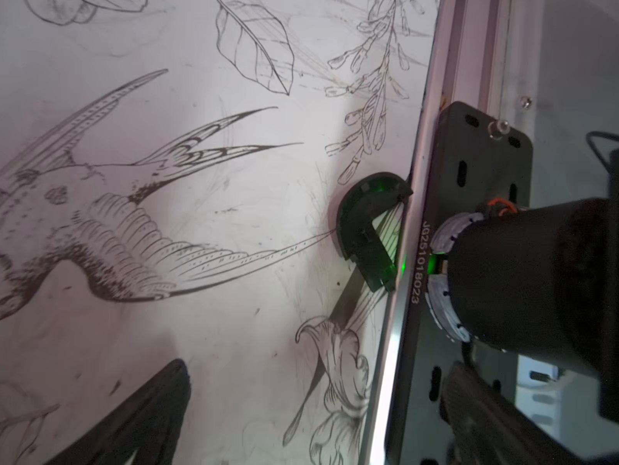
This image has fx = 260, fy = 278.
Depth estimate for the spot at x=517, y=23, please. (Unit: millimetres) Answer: 198mm.
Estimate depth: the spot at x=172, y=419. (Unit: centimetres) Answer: 8.2cm.
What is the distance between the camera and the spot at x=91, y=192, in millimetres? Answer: 120mm.
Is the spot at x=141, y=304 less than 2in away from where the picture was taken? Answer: No.
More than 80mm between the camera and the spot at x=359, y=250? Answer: Yes.
